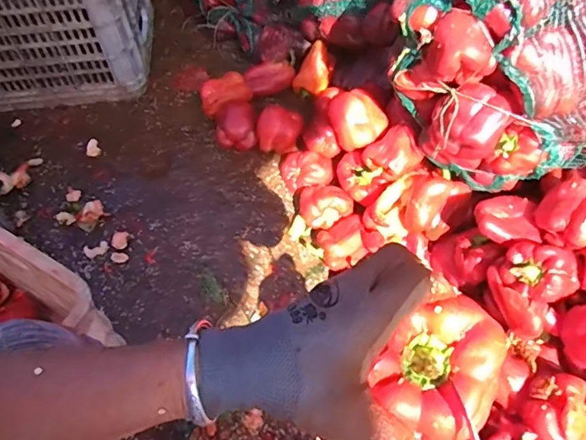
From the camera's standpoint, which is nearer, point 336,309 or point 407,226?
point 336,309

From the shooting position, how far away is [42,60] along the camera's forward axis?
0.998 m

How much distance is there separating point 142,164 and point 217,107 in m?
0.190

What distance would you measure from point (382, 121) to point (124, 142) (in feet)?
1.760

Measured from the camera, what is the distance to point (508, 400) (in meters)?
0.669

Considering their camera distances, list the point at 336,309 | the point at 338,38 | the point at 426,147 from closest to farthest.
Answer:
the point at 336,309 < the point at 426,147 < the point at 338,38

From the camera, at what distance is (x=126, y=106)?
42.92 inches

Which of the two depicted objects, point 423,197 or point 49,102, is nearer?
point 423,197

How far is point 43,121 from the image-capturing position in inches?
42.40

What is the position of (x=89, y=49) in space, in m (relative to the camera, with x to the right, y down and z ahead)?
(-0.415, -0.347, 0.991)

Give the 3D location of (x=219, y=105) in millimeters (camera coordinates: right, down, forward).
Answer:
(-149, -233, 1002)

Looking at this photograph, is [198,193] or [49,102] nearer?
[198,193]

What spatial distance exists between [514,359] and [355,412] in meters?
0.475

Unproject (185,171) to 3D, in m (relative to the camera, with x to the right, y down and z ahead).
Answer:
(-0.217, -0.099, 0.993)

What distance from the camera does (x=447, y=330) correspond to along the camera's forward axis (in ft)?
1.027

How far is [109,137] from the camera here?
1044 mm

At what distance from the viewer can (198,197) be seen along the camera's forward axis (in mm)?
953

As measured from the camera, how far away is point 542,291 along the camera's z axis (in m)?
0.642

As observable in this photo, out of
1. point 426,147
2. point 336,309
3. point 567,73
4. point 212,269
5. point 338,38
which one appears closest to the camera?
point 336,309

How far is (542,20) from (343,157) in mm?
383

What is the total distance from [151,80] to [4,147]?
1.133ft

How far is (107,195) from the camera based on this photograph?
965 mm

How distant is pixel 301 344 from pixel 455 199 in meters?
0.570
